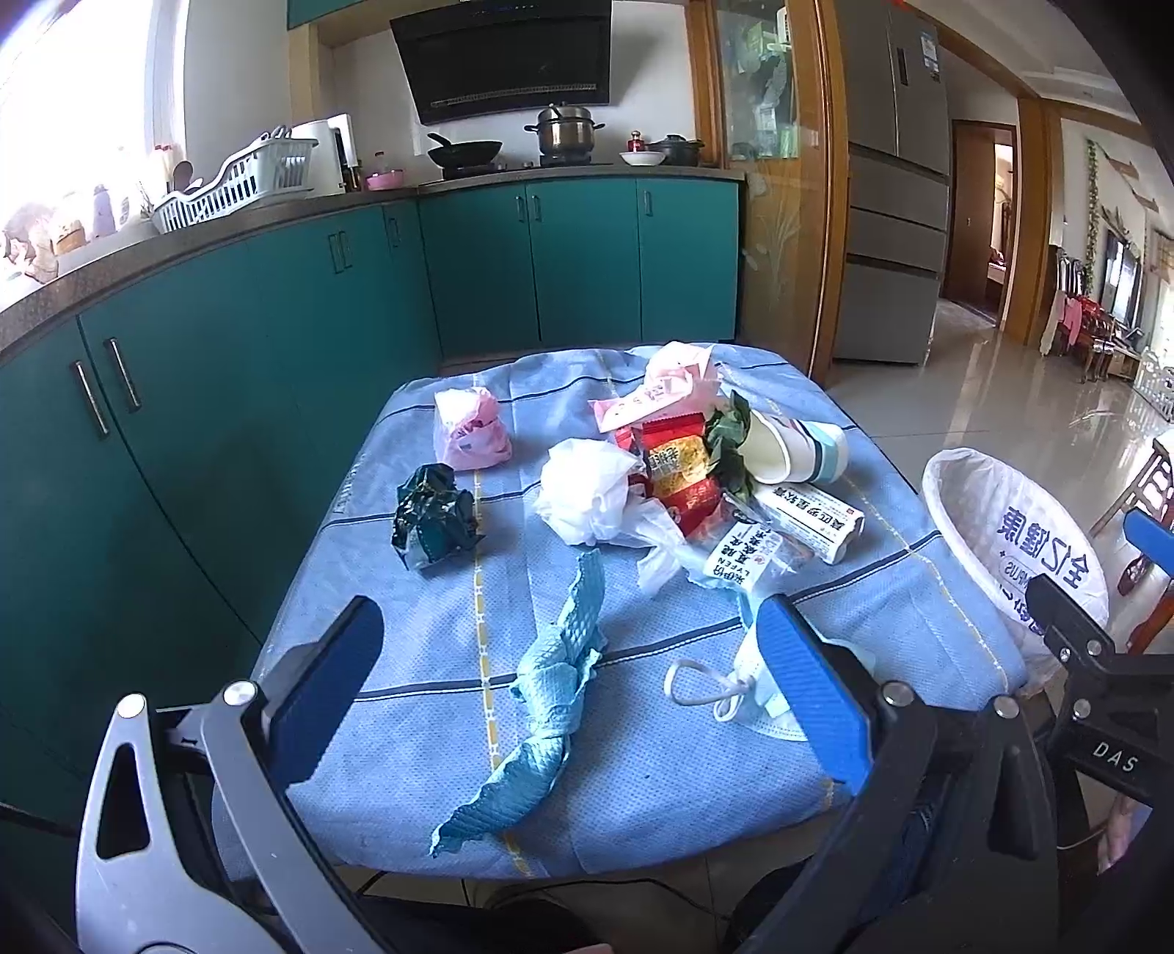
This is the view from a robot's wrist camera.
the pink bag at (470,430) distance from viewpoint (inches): 14.6
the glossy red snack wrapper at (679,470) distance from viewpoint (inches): 12.5
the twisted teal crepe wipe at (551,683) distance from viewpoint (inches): 7.8
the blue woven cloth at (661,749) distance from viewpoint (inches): 7.4
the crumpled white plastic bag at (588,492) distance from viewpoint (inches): 10.9
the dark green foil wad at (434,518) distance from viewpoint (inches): 10.9
